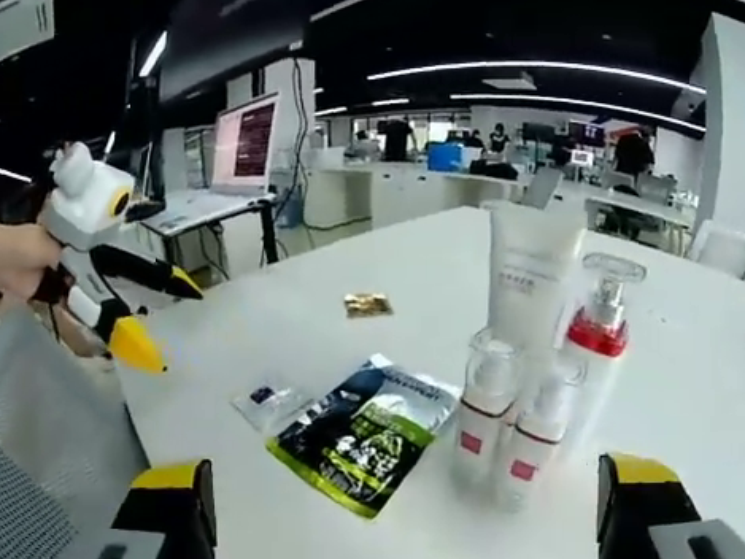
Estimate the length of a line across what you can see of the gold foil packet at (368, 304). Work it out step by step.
Actual size: about 6.6 cm
Edge pixels: (345, 307), (389, 302)
Size in the image = sqrt((389 - 345)^2 + (307 - 302)^2) = 44 px
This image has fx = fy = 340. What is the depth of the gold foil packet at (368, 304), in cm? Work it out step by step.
Distance = focal length * actual size / size in the image = 340 * 6.6 / 44 = 51.0 cm
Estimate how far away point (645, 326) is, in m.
0.423
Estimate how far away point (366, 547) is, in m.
0.181
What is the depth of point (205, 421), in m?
0.275
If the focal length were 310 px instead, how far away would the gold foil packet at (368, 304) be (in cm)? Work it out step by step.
Distance = focal length * actual size / size in the image = 310 * 6.6 / 44 = 46.5 cm
